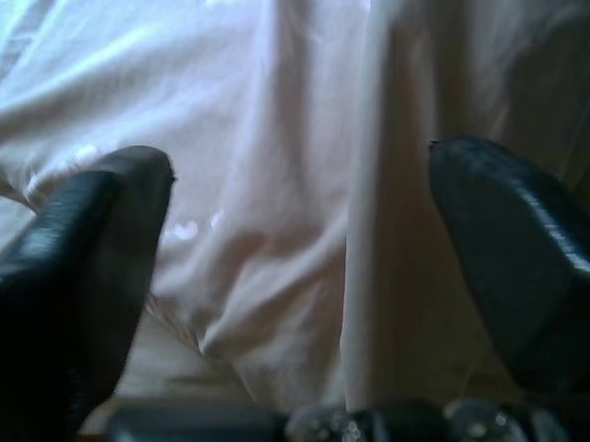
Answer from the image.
How much farther the spot at pixel x=306, y=241 is than the spot at pixel x=452, y=180 from the camera: 71 mm.
The camera is separated from the spot at pixel x=145, y=97 by 206 mm.
From the viewpoint, the spot at pixel x=83, y=135 is farther than the spot at pixel x=122, y=356 by approximately 151 mm.
Of the two, the spot at pixel x=158, y=172 and the spot at pixel x=509, y=339, the one nearest the camera is the spot at pixel x=509, y=339.
The vector from the spot at pixel x=452, y=180 to the spot at pixel x=306, y=241 has a length of 79 mm.
